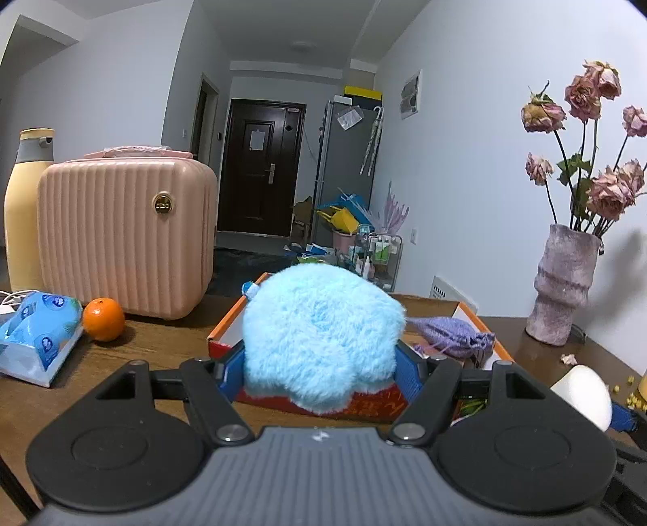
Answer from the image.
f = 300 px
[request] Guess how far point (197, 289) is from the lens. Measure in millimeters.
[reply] Somewhere near 416 mm.
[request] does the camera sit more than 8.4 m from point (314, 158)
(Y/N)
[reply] N
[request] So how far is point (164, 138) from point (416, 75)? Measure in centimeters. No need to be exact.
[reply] Around 214 cm.
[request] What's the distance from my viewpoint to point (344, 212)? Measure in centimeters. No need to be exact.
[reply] Roughly 259 cm from the viewpoint.
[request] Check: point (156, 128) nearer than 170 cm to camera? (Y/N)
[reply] N
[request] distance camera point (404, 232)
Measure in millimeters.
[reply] Roughly 1992 mm.
